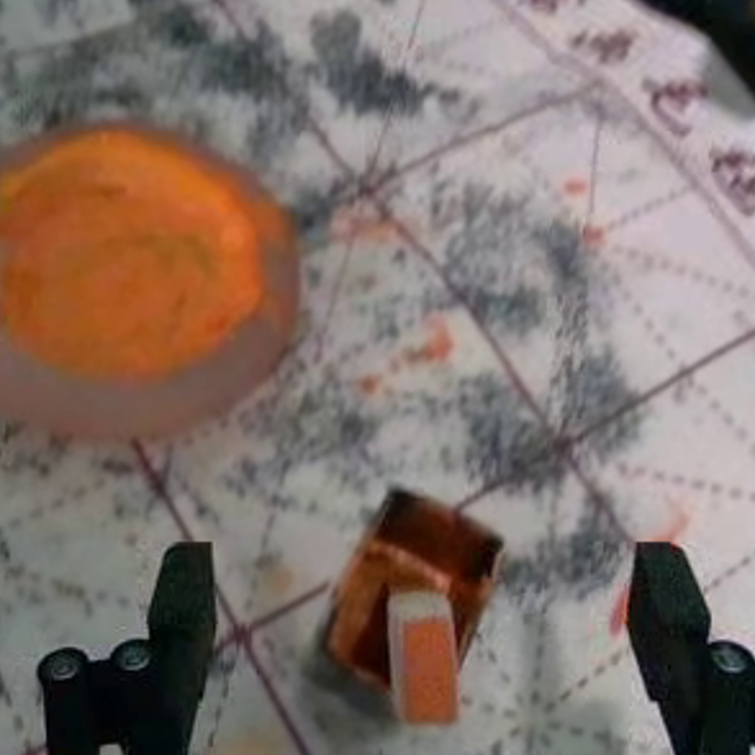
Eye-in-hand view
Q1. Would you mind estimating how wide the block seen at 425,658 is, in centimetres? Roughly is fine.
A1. 1 cm

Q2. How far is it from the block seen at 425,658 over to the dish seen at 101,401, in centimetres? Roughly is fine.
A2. 12 cm

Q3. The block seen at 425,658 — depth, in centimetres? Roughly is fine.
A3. 17 cm

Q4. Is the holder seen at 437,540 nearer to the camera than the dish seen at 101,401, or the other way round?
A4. the holder

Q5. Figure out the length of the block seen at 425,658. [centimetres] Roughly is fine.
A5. 2 cm

